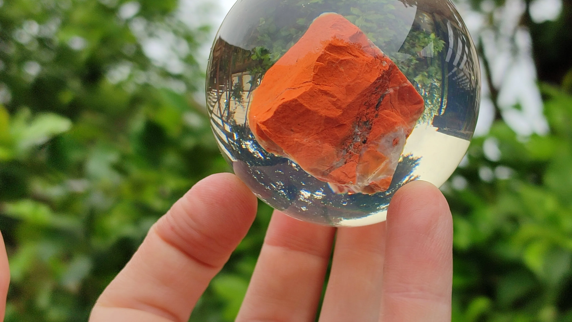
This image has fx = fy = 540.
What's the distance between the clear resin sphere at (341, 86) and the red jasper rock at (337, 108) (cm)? 0.5
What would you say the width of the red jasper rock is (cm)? 3.2
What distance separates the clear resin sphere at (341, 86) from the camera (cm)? 11.4
